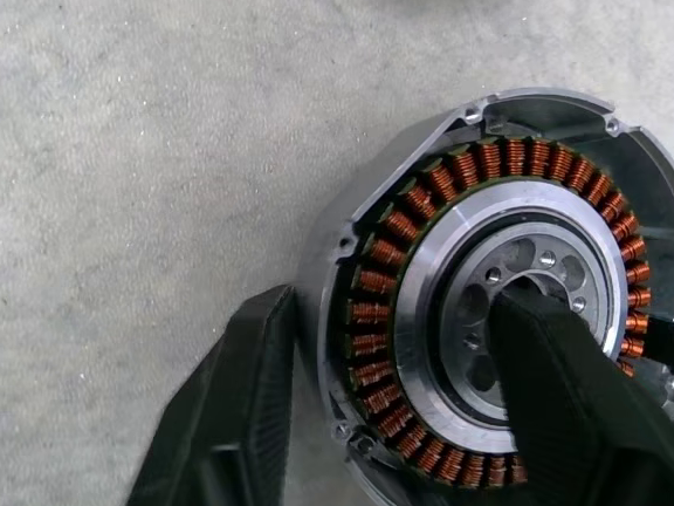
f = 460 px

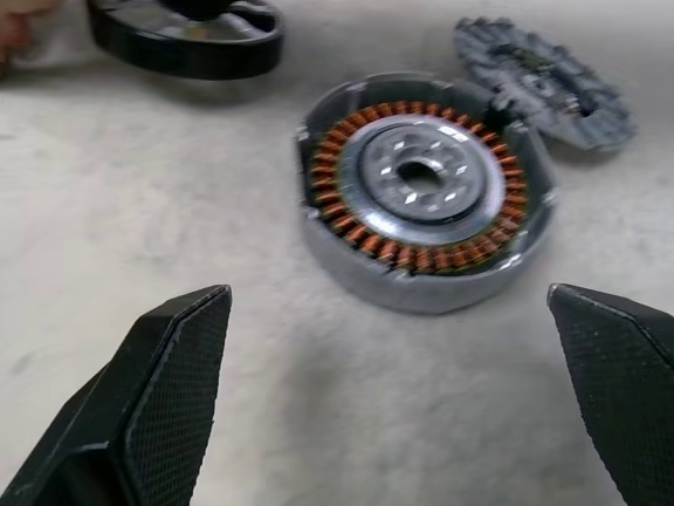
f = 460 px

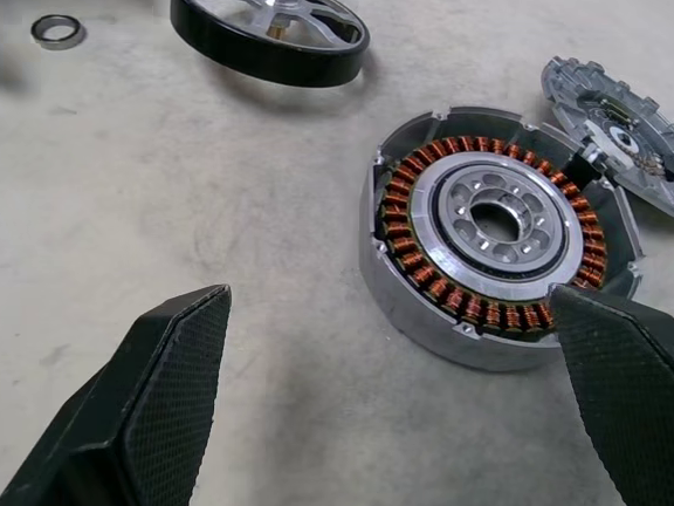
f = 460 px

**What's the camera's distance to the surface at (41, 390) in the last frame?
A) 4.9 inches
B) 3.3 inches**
A

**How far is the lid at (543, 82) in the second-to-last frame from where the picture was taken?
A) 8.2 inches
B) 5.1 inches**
A

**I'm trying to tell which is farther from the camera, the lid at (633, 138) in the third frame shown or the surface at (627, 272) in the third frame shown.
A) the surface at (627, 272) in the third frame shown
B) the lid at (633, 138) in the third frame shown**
B

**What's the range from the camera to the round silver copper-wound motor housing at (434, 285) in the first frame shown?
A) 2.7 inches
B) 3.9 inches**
B

